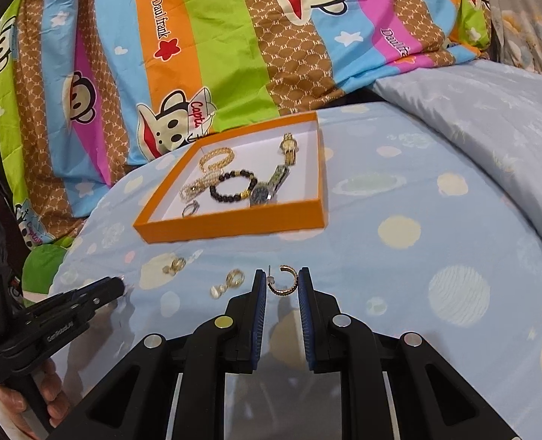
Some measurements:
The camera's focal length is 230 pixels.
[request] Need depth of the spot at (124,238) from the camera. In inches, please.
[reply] 11.1 inches
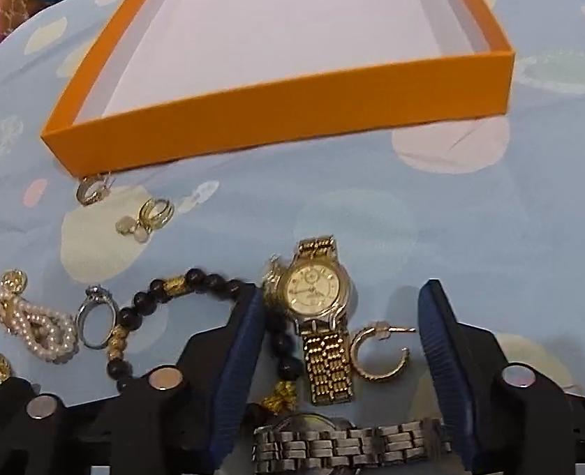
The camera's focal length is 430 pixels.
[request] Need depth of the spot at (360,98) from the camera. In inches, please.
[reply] 6.0 inches
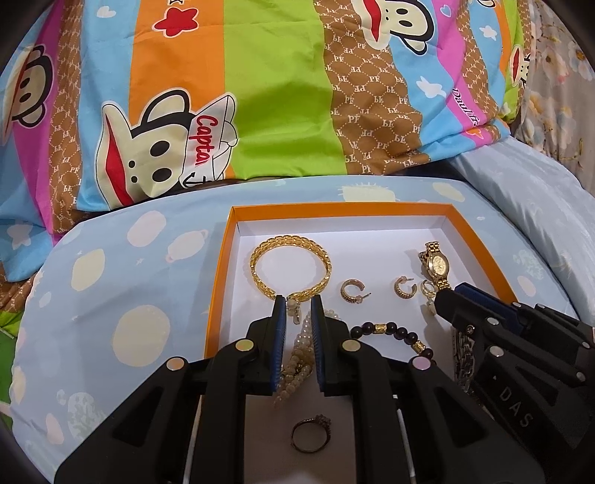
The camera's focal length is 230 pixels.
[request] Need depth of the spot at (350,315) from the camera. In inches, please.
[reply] 5.6 inches
